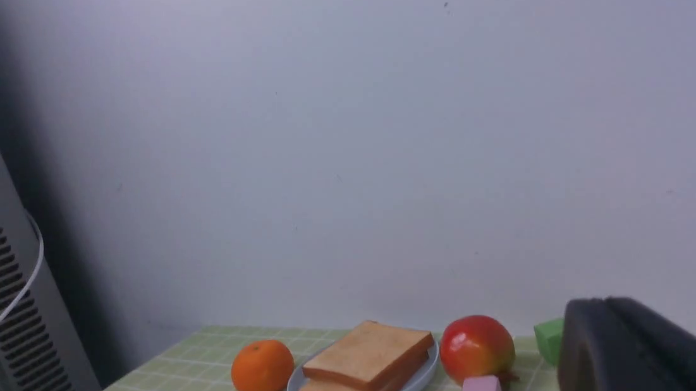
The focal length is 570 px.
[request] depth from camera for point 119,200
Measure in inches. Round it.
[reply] The depth is 42 inches.
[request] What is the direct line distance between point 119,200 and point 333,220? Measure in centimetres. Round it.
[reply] It's about 47 centimetres.
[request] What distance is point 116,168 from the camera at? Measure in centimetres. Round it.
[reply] It's about 103 centimetres away.
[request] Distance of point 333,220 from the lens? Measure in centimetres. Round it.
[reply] 79 centimetres or so.
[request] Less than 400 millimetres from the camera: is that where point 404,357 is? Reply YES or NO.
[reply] NO
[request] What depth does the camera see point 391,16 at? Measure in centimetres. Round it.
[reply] Its depth is about 64 centimetres.
